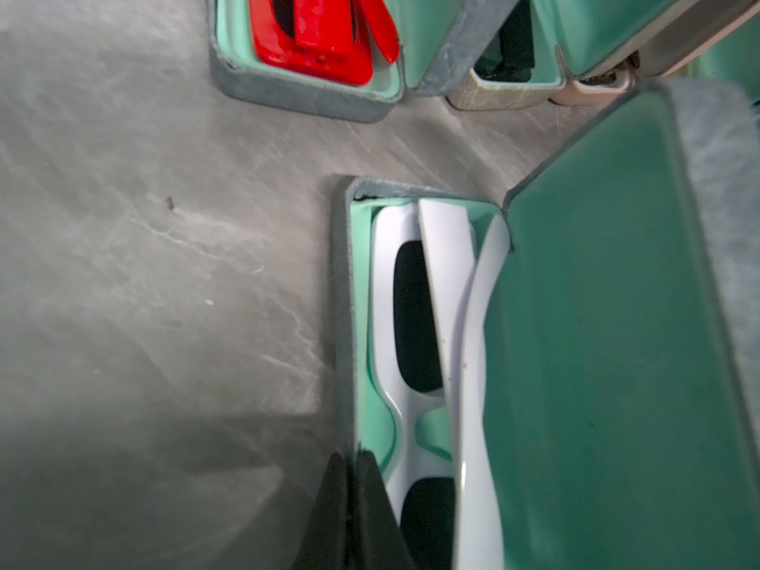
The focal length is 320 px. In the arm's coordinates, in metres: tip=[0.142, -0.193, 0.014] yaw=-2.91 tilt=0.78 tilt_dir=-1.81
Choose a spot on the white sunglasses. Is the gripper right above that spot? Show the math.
White sunglasses: pixel (383, 306)
Going straight down, the gripper lands at: (350, 456)
Error right in the picture: about 0.004 m
Error up in the picture: about 0.044 m
Picture right, in the arm's axes = (cos(yaw), sin(yaw)) = (cos(-2.91), sin(-2.91)) = (-0.973, -0.230)
Picture up, in the arm's axes = (-sin(yaw), cos(yaw)) = (0.230, -0.973)
Move = error right * picture right + error up * picture up = 0.004 * (-0.973, -0.230) + 0.044 * (0.230, -0.973) = (0.006, -0.044) m
Goal = tip + move = (0.142, -0.193) + (0.006, -0.044) = (0.148, -0.237) m
Length of the move = sqrt(0.006^2 + (-0.044)^2) = 0.044 m
Lined up (within 0.02 m)? 0.044 >= 0.02, so no
